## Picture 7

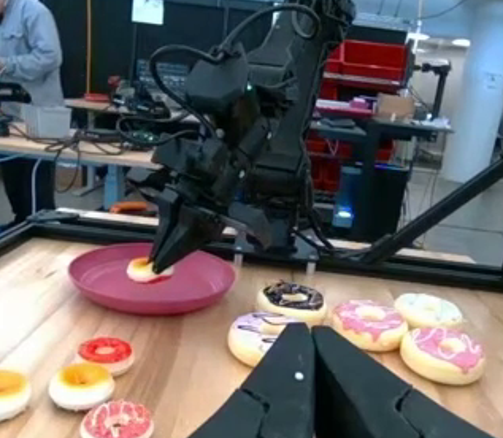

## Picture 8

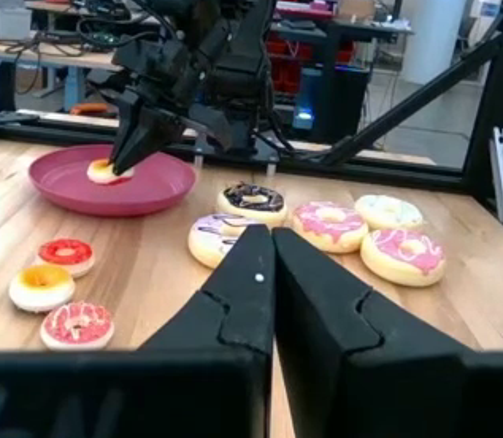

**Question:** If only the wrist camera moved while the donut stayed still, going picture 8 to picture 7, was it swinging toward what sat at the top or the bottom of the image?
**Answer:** the top

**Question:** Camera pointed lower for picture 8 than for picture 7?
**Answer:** yes

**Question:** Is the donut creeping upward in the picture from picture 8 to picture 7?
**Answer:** no

